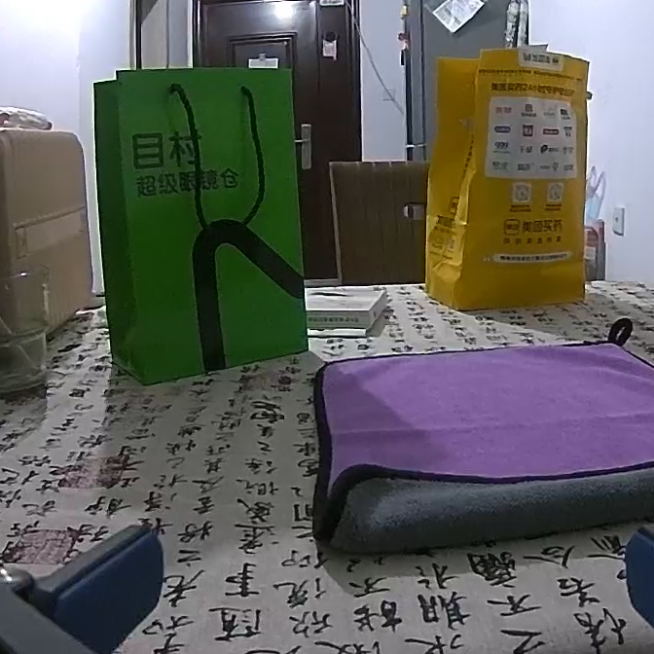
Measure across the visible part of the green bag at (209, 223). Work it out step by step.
Real size ≈ 17.9 cm
Opposite edges: (100, 230), (299, 218)
Size in the image = √((299 − 100)² + (230 − 218)²) = 199 px
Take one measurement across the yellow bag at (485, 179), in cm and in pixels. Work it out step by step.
Real size ≈ 18.9 cm
Opposite edges: (429, 178), (583, 181)
Size in the image = √((583 − 429)² + (181 − 178)²) = 154 px
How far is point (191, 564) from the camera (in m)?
0.326
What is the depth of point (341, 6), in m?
4.581
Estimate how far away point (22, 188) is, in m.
0.623
